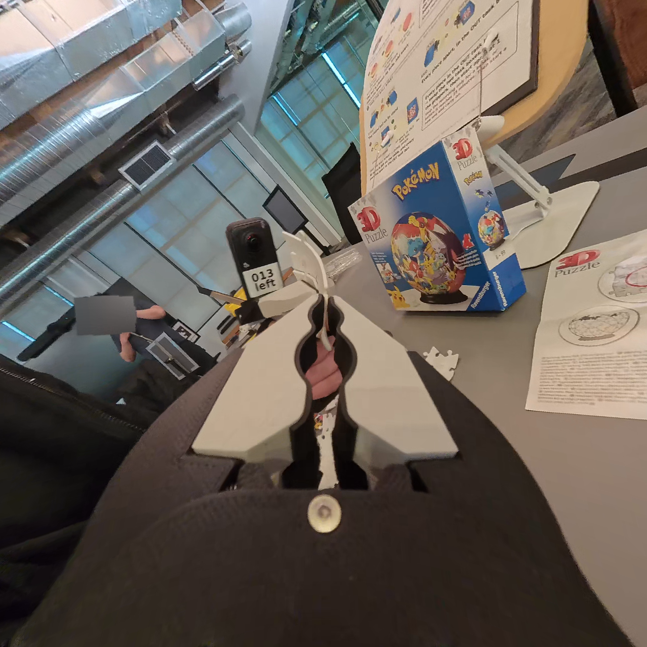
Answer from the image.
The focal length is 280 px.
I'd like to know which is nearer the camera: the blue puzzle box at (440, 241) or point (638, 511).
Should be point (638, 511).
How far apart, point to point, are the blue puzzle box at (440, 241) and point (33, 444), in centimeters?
Around 47.2 cm, point to point.
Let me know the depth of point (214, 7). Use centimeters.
Somewhere near 319.2 cm.
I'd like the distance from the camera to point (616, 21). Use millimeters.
Approximately 1630 mm.
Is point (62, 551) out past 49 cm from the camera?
No
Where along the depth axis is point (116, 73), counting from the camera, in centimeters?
I'd say 267.7 cm.
